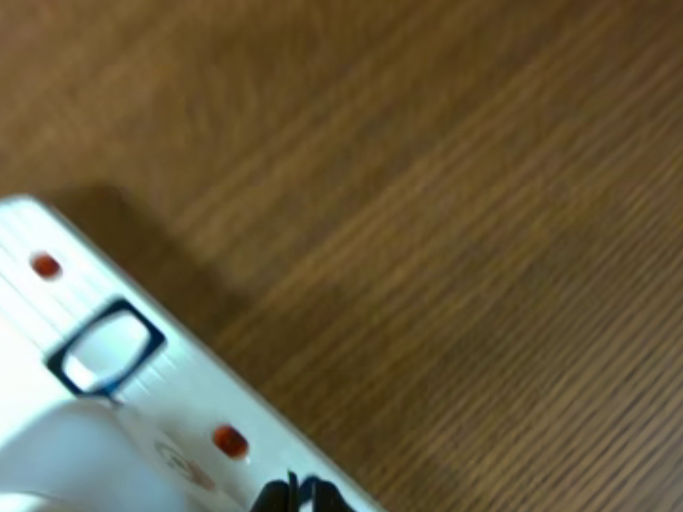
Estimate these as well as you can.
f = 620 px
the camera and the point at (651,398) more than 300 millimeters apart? no
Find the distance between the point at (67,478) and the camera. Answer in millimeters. 84 millimeters
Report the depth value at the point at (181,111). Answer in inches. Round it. 6 inches
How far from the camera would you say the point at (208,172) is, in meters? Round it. 0.16 meters
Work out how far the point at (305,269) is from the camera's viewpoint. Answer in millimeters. 149 millimeters
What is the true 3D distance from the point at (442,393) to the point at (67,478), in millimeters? 84 millimeters
